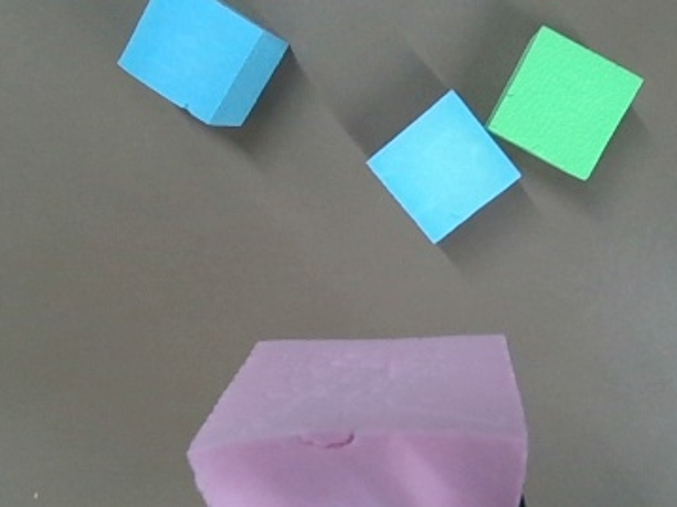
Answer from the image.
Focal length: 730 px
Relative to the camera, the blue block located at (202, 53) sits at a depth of 393 millimetres.
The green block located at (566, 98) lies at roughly 383 millimetres from the camera.
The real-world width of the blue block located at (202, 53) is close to 74 millimetres.
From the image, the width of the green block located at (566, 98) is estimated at 61 millimetres.
